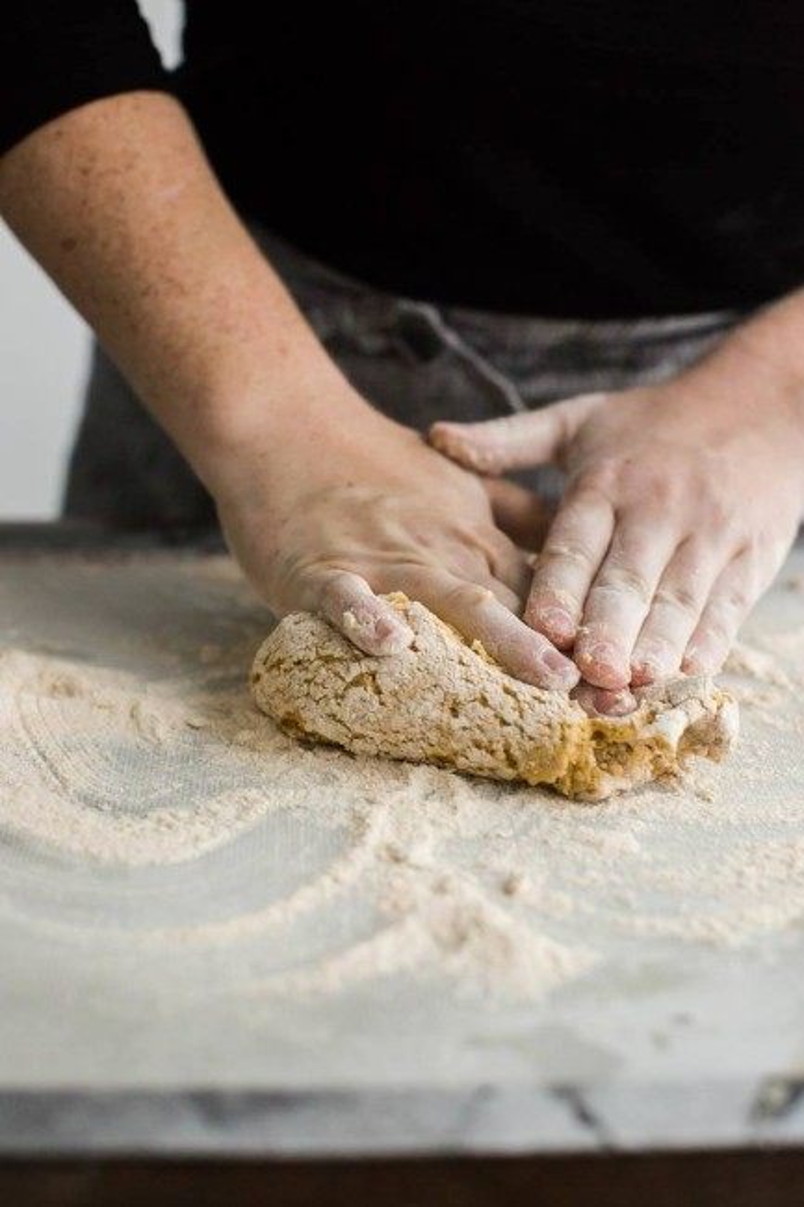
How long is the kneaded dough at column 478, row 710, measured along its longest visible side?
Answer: About 0.190 meters.
